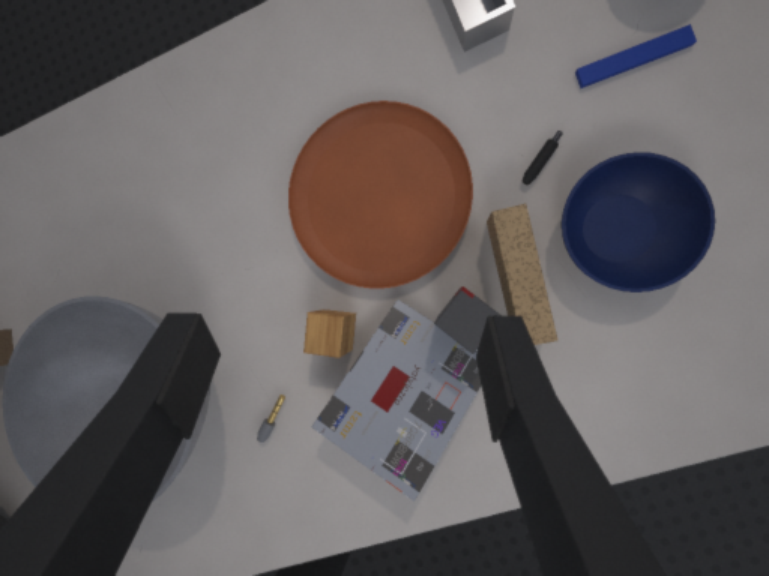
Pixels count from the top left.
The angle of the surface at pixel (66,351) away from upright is 26 deg.
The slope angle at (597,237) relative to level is 0 deg.
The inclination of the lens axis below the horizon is 80 deg.
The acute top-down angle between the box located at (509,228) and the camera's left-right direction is 78 deg.
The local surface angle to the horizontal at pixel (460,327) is 0 deg.
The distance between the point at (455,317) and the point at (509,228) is 3.3 inches.
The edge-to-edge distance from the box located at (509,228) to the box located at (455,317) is 0.5 inches.
